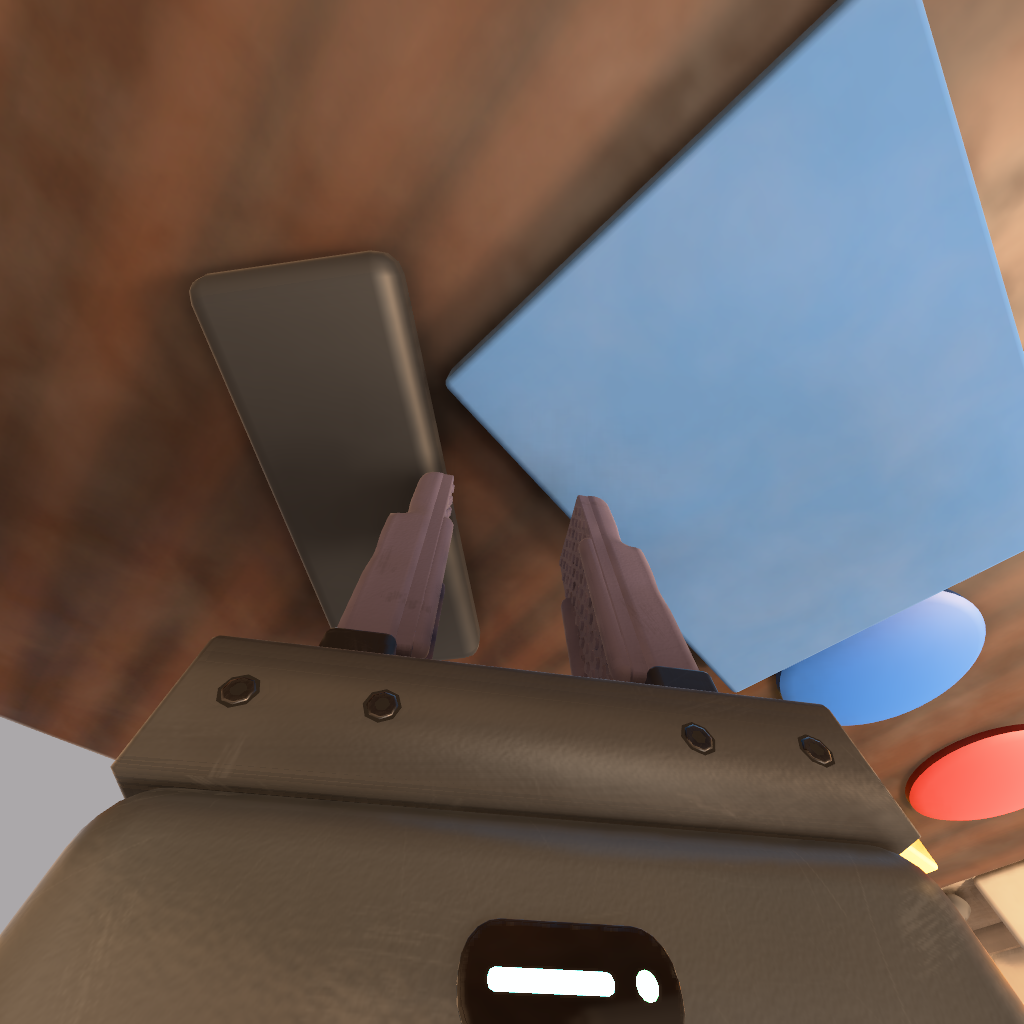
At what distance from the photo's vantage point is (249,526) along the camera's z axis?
0.207 metres

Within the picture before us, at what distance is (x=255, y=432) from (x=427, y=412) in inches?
2.48

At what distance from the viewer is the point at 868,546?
0.629ft

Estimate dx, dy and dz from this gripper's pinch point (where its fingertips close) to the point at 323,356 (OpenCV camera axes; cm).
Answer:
(-6.2, -5.5, -0.4)

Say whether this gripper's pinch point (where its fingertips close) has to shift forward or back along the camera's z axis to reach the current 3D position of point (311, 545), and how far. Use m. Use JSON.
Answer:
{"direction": "forward", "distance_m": 0.033}

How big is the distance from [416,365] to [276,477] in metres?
0.070

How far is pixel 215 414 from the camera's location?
181 mm

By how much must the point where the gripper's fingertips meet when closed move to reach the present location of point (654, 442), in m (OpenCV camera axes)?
(0.055, -0.029, 0.014)

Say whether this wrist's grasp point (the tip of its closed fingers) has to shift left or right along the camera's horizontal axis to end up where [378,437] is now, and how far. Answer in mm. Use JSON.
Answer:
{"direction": "left", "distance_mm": 48}

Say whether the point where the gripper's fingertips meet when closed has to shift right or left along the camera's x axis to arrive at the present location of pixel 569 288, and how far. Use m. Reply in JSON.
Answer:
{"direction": "right", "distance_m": 0.019}

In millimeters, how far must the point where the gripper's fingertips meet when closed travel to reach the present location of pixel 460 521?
58

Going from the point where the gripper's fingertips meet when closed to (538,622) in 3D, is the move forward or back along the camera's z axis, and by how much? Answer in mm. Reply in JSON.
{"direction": "forward", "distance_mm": 84}

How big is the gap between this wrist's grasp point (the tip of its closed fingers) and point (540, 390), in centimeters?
4.7

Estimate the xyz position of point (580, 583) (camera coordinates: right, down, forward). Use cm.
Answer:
(2.0, 2.1, 12.8)

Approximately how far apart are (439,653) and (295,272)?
16.7cm

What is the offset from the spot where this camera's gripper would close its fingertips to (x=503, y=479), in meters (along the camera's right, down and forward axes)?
(-0.003, -0.017, 0.043)

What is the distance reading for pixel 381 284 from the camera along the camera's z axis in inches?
5.50

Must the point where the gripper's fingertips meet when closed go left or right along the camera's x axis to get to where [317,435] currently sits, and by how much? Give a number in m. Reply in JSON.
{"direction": "left", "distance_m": 0.070}

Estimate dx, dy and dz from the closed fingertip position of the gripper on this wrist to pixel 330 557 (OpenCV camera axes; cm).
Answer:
(-7.6, 1.7, 3.6)

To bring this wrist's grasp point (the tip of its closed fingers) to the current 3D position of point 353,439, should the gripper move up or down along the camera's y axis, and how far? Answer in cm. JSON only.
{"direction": "up", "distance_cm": 3.0}
